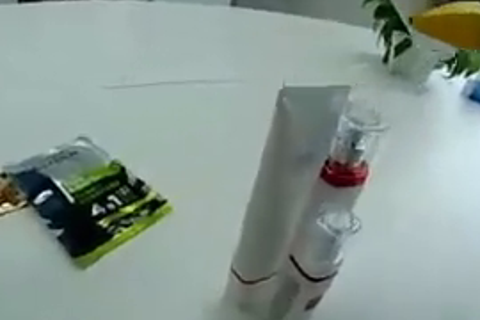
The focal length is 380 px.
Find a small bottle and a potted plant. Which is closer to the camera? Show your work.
Small bottle: at (312, 269), depth ≈ 23.2 cm
Potted plant: at (402, 57), depth ≈ 102.7 cm
Depths: 23.2 < 102.7
Answer: small bottle
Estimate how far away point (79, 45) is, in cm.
64.9
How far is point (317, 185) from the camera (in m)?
0.26
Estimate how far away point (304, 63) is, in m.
0.90
